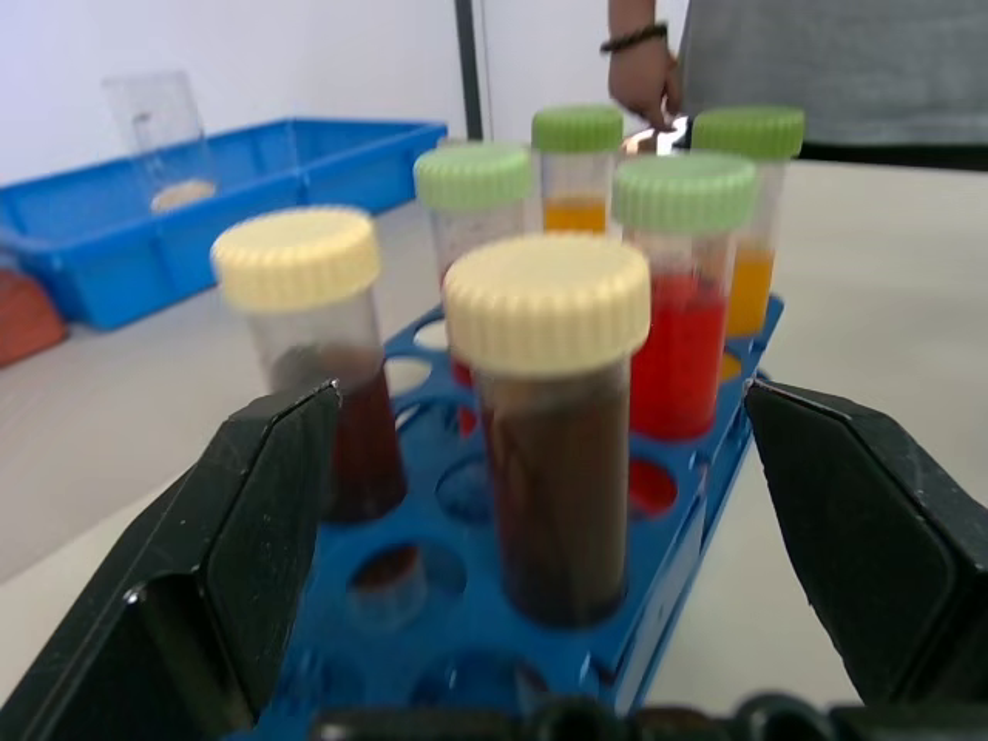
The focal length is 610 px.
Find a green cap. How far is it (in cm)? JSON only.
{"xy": [457, 176], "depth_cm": 17.0}
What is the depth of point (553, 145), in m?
0.226
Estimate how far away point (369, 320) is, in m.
0.138
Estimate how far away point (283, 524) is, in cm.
7.6
